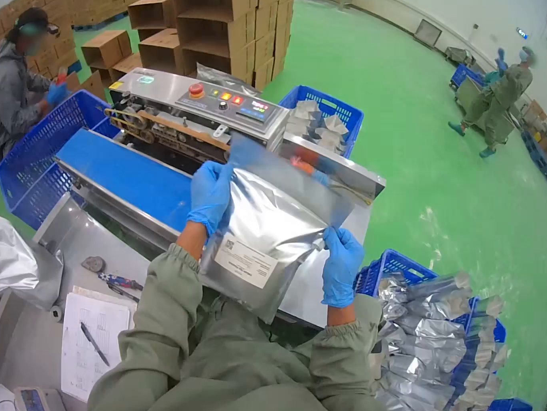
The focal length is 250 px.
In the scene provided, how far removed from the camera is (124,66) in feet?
4.727

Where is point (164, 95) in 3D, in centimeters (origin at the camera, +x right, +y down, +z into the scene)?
(-28.2, -29.6, 55.6)

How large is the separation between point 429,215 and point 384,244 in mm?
398

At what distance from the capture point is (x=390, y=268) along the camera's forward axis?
0.886m

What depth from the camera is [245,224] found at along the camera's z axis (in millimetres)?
399

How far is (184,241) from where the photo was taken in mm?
360

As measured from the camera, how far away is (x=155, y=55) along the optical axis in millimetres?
1220

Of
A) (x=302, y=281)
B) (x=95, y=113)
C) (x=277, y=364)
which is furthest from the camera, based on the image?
(x=95, y=113)

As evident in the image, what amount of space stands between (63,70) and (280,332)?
5.708ft

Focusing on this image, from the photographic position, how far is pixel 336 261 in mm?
375

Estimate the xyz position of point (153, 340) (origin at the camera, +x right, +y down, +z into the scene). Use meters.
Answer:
(-0.170, 0.190, 0.279)

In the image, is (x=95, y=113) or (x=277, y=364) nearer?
(x=277, y=364)

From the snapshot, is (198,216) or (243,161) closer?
(198,216)

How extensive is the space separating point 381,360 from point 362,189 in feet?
1.968

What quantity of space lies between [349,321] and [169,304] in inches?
11.53

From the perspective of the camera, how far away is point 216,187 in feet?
1.271

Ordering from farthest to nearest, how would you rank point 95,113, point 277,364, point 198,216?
point 95,113 > point 277,364 > point 198,216

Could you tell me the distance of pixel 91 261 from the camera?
0.539m

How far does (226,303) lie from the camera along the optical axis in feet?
2.257

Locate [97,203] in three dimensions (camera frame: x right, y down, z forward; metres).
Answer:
(-0.566, -0.018, 0.643)

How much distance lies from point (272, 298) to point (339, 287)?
0.402 ft

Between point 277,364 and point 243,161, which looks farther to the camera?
point 277,364

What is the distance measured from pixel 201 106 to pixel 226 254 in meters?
0.358
